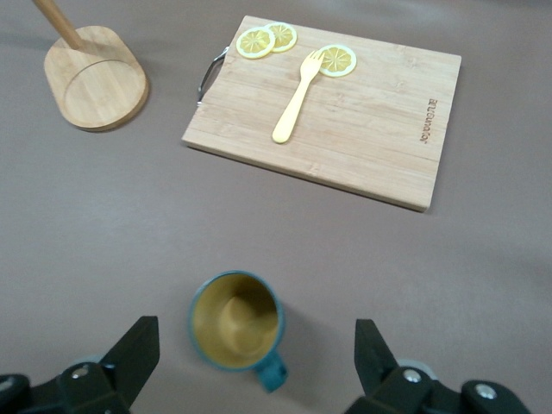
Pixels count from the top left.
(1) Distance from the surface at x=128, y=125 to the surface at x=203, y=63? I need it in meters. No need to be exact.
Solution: 0.15
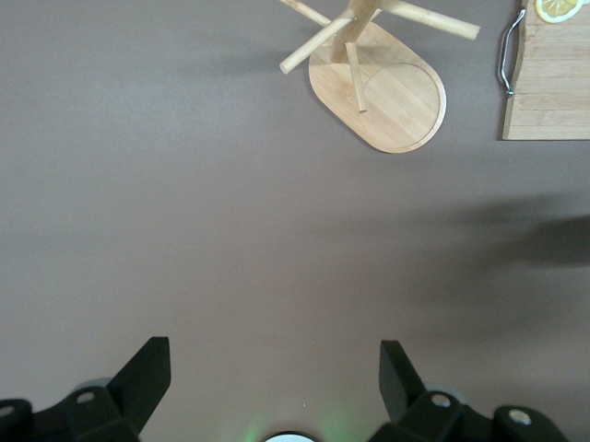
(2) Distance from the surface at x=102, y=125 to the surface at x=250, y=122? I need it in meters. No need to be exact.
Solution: 0.23
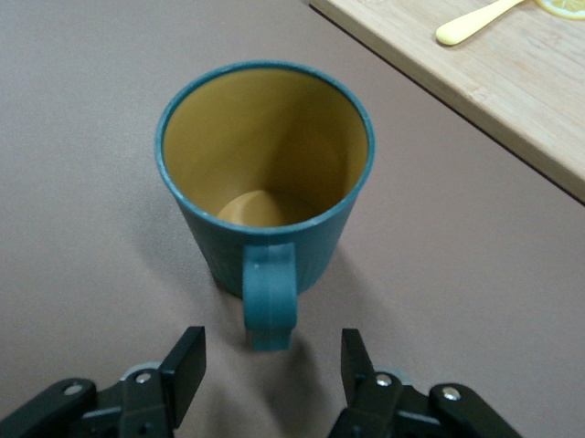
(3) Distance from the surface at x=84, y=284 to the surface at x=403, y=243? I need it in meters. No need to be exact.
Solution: 0.19
